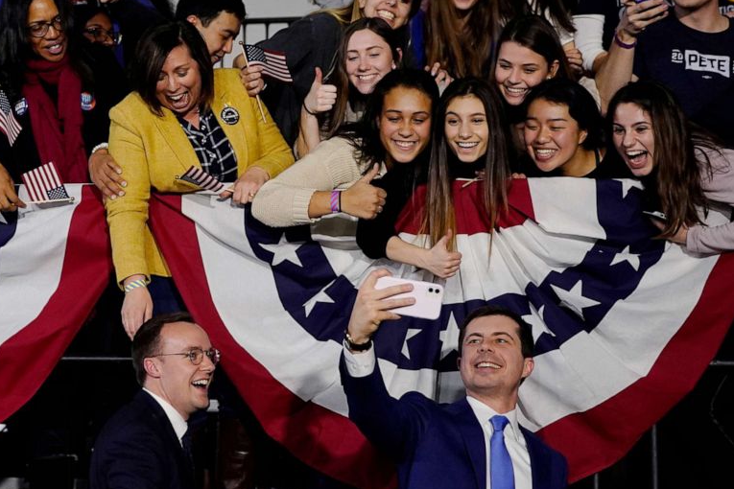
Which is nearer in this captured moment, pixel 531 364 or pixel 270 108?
pixel 531 364

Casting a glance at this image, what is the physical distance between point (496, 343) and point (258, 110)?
1.63m

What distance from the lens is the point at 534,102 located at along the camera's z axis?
5111 mm

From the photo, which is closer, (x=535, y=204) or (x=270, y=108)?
(x=535, y=204)

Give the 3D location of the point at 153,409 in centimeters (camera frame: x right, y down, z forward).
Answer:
(-68, 53, 421)

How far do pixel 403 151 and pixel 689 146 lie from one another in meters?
1.07

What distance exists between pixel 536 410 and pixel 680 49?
169cm

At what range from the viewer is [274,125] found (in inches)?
214

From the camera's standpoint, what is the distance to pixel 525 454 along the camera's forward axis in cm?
431

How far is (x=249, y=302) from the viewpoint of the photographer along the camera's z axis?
5.12m

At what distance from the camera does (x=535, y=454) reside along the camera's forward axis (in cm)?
429

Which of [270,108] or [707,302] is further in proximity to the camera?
[270,108]

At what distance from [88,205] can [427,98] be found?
1385 mm

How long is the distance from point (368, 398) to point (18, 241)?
76.1 inches

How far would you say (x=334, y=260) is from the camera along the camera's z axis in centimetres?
506

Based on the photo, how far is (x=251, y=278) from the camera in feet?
16.8

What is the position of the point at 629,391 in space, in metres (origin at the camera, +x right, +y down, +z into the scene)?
(0.98, 0.55, 4.88)

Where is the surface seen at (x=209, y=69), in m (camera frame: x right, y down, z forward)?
(-0.62, -0.70, 5.24)

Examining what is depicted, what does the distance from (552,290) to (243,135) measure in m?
1.39

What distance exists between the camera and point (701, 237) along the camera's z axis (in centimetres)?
478

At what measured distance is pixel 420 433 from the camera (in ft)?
13.7
